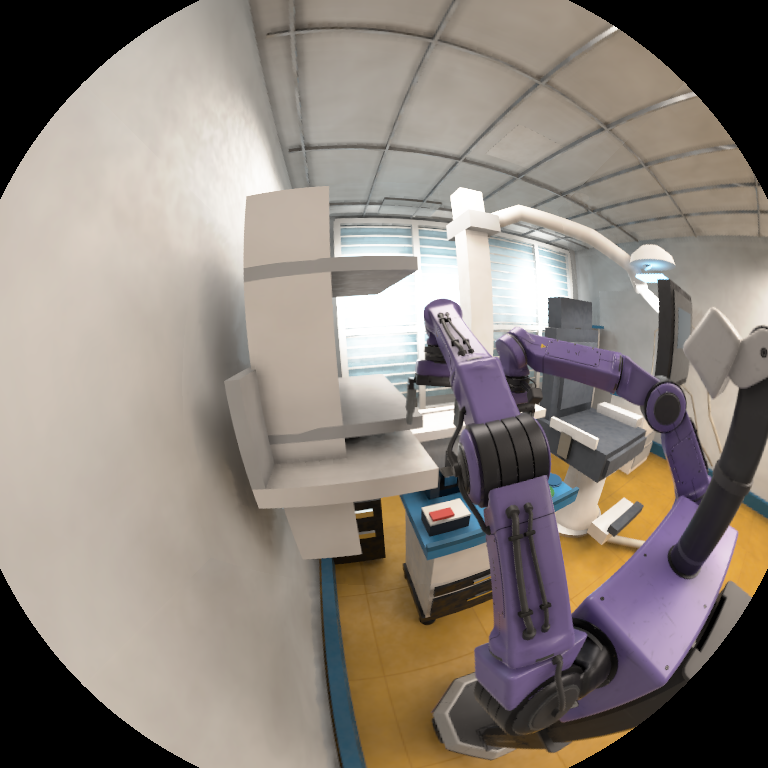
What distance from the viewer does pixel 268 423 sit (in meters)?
0.51

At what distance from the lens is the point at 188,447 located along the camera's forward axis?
1.285 feet

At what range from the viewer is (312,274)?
0.46m

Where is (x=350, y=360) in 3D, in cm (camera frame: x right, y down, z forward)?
(-35.8, -25.1, 272.2)

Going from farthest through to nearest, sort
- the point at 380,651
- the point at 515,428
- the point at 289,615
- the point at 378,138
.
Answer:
the point at 378,138
the point at 380,651
the point at 289,615
the point at 515,428

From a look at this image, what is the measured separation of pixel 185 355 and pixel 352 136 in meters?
1.65

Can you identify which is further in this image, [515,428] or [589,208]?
[589,208]

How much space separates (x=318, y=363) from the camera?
50.3cm

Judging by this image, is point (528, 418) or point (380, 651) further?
point (380, 651)

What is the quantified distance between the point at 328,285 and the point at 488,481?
17.17 inches

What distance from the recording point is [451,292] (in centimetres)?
276.1

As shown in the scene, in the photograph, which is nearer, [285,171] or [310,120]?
[310,120]

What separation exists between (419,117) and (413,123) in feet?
0.23

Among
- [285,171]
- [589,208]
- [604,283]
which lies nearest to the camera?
[285,171]

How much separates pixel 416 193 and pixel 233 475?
2.56m

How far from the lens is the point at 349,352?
2.70 metres

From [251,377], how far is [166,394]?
0.17 meters

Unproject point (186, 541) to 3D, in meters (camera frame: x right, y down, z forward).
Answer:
(-0.352, 0.281, 0.300)

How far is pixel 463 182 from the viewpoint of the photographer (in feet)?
5.50

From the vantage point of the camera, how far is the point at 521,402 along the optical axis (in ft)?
1.62

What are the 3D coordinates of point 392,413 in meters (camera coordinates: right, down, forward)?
(0.020, 0.069, 0.600)

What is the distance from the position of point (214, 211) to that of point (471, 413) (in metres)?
0.77

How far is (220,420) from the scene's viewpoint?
559 mm
